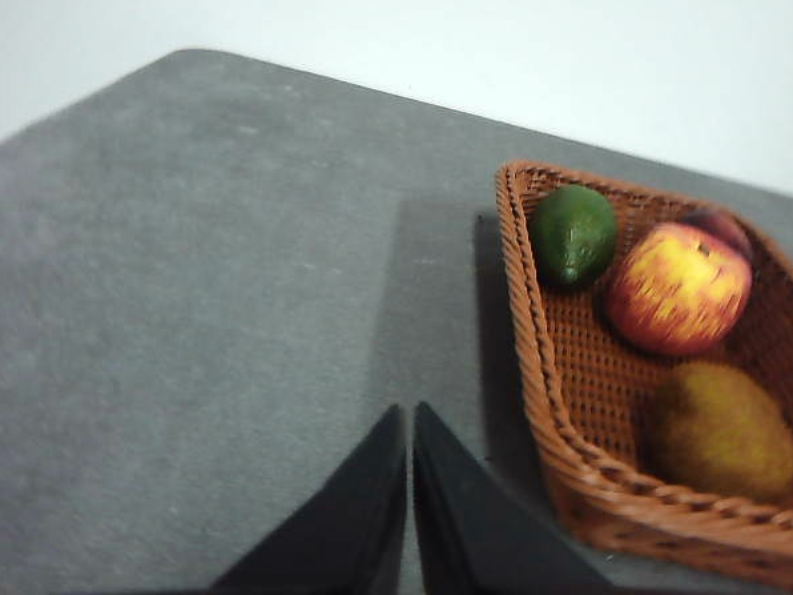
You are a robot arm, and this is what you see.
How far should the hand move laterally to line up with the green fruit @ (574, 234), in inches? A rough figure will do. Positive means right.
4
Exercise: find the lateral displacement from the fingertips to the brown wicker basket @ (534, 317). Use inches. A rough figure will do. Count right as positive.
2
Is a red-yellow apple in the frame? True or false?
True
